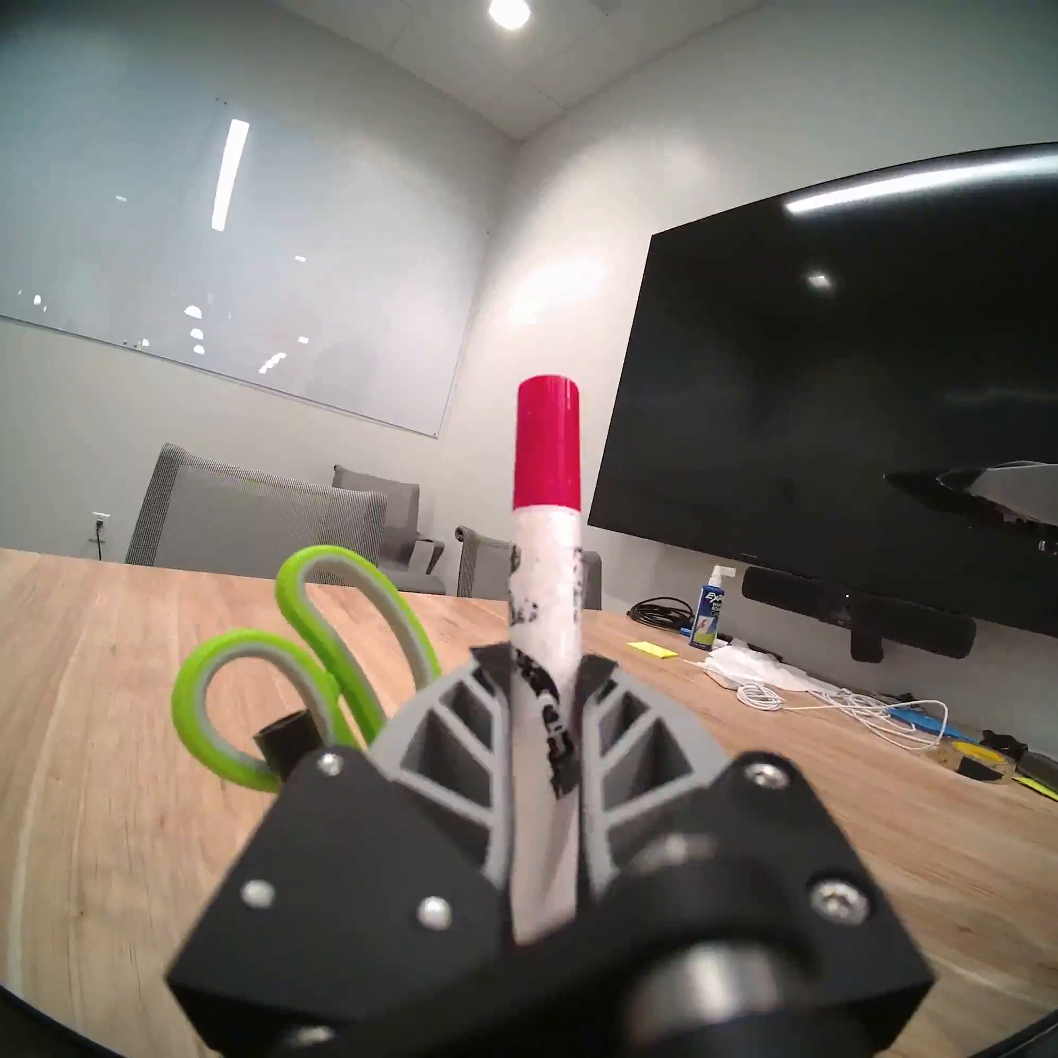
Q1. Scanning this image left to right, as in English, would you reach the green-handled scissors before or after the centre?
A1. Before

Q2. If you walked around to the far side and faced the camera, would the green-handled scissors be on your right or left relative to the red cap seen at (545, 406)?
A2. Right

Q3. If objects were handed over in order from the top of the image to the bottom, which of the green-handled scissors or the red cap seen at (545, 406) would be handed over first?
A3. The red cap

